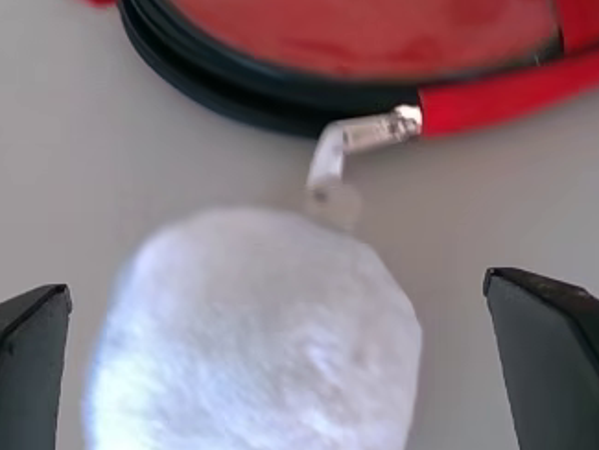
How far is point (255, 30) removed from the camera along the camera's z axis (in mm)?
281

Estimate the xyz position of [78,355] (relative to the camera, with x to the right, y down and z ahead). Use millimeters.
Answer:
(-67, 39, 213)

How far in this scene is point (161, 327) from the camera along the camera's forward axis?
6.65 inches

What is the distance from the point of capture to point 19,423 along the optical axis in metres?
0.096

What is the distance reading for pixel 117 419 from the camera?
15.9cm

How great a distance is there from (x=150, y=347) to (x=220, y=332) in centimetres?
1.7

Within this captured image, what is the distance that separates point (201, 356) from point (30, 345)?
0.064 metres

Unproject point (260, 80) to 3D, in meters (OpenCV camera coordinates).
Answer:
(-0.014, -0.052, 0.266)

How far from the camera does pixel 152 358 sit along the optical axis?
6.48 inches

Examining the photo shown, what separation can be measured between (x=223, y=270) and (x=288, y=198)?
0.079 metres

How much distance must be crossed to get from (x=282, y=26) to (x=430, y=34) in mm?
55

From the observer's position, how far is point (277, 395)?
0.533 ft

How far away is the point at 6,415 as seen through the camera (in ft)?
0.301

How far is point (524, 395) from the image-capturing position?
0.112 meters

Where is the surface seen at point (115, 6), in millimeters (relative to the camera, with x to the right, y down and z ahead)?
(-76, -90, 301)

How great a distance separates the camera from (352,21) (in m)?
0.288
